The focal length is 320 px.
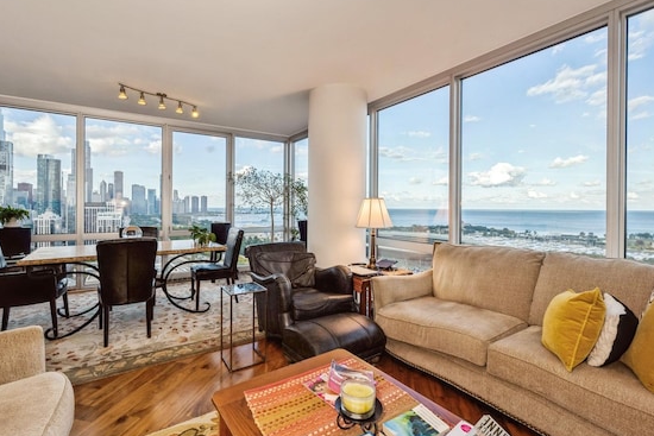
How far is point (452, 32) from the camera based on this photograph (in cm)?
268

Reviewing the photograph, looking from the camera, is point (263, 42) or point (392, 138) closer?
point (263, 42)

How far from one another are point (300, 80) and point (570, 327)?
129 inches

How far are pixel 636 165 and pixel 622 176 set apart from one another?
108 mm

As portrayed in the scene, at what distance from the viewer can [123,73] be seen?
3339 mm

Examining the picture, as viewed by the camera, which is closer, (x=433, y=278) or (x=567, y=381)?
(x=567, y=381)

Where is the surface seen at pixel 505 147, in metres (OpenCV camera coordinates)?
(1.75, -0.69, 3.14)

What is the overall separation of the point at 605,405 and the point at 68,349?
3.68m

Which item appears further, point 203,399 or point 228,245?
point 228,245

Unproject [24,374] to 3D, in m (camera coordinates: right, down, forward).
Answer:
(-1.40, 0.72, 1.43)

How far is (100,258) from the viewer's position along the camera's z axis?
8.78 feet

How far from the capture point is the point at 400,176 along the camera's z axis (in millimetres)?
4154

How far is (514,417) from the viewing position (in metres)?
1.81

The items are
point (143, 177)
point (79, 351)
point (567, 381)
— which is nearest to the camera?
point (567, 381)

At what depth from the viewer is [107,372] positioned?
234 cm

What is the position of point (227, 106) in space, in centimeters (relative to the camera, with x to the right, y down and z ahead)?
(-143, -160, 448)

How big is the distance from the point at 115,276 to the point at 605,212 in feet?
13.3

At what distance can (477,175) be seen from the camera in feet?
10.9

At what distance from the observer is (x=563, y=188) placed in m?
2.75

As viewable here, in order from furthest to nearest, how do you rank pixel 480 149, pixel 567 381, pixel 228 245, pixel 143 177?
1. pixel 143 177
2. pixel 228 245
3. pixel 480 149
4. pixel 567 381

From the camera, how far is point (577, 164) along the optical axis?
267 cm

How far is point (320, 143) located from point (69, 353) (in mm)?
3180

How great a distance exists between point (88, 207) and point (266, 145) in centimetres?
310
